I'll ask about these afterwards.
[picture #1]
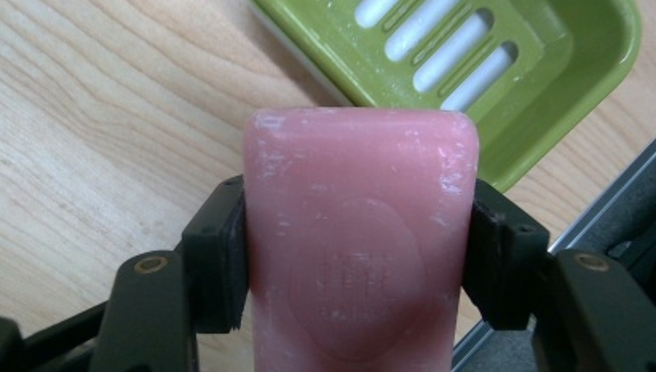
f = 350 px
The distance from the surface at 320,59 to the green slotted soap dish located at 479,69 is 0.073 m.
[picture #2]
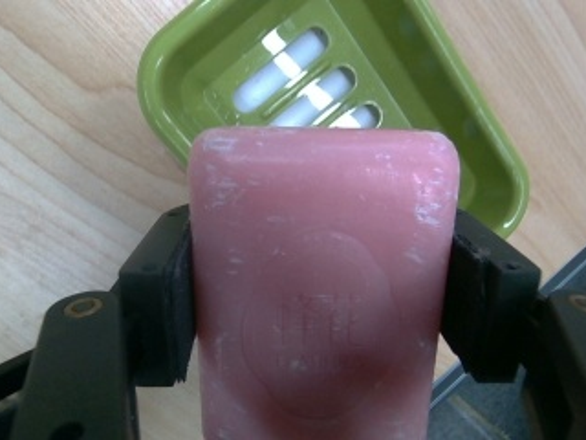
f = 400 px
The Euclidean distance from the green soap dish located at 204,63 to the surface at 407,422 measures 0.124 m.
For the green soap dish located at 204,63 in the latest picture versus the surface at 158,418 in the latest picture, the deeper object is the surface at 158,418 in the latest picture.
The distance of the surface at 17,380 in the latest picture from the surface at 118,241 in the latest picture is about 0.101 m.
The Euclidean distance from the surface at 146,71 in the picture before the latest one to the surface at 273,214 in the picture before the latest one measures 0.099 m.
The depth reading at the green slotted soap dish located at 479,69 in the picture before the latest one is 0.141 m.
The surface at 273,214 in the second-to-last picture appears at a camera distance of 0.078 m.
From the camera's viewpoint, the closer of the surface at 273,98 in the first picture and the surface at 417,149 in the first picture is the surface at 417,149 in the first picture.
